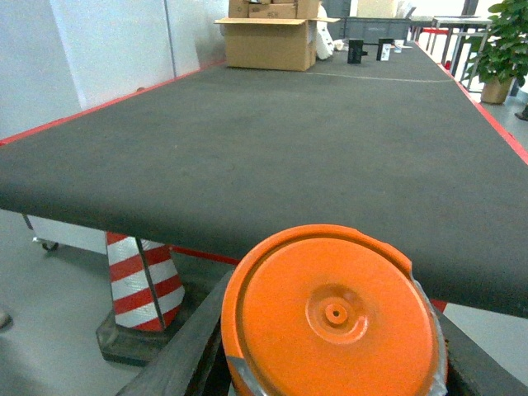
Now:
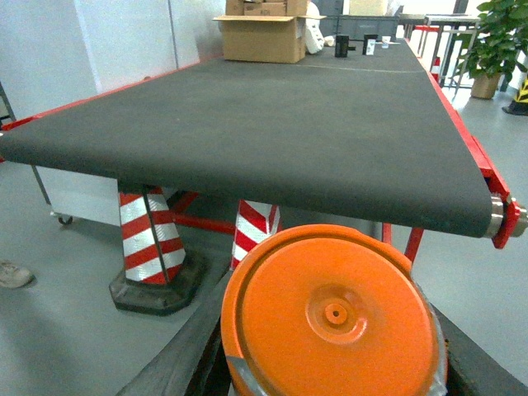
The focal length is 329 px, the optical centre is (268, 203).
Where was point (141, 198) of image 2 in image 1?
[132, 237]
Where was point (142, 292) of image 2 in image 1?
[134, 340]
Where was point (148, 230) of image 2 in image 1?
[141, 272]
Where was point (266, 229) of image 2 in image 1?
hidden
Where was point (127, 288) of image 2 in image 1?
[117, 335]
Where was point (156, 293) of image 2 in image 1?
[150, 341]
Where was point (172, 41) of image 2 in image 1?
[169, 47]
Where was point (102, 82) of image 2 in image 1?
[87, 95]
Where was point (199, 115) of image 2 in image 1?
[201, 141]
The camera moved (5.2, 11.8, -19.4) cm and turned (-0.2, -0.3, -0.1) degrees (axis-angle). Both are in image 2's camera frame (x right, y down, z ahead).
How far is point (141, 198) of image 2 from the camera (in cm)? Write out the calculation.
Same point in image 1: (132, 237)
Lens distortion: small
Corrected for the turn = (132, 237) rotated by (0.2, 0.3, 0.1) degrees = (134, 236)
Disparity in y = 236 - 198 = 38 px
Pixels from centre = 236 - 203 = 33 px
Depth = (focal length · move down - pixels from centre · move ahead) / disparity = (329 · 11.8 - 33 · (-19.4)) / 38 = (3882.2 - (-640.2)) / 38 = 4522.4 / 38 = 119.0 cm
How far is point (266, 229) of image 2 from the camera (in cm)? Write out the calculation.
Same point in image 1: hidden, so can't triangulate
Depth by eye ≈ 119.1 cm
